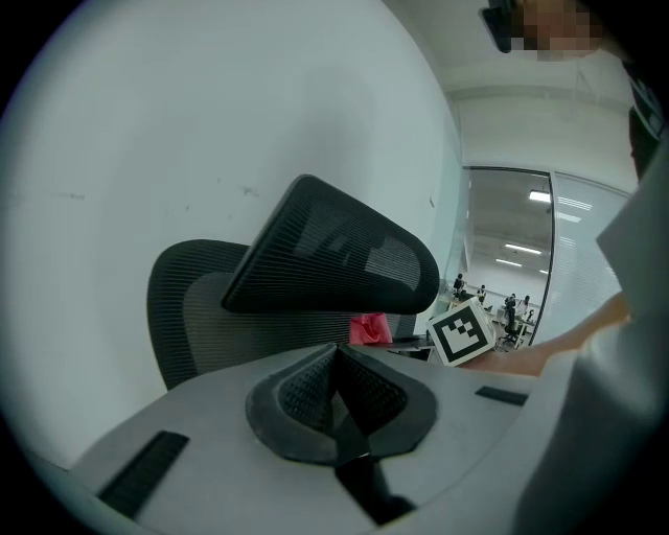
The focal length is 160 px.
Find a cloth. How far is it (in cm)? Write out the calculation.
Position in the image: (367, 330)
Edge pixels: (349, 329), (389, 329)
Apparent size = 389 − 349 = 40 px
Physical size ≈ 6.8 cm
Distance from the camera = focal length × physical size ÷ apparent size = 160 × 6.8 ÷ 40 = 27.2 cm
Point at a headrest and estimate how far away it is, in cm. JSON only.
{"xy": [335, 262], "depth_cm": 19.6}
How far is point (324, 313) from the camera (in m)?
0.244
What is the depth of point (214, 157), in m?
0.167
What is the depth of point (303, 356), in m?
0.085
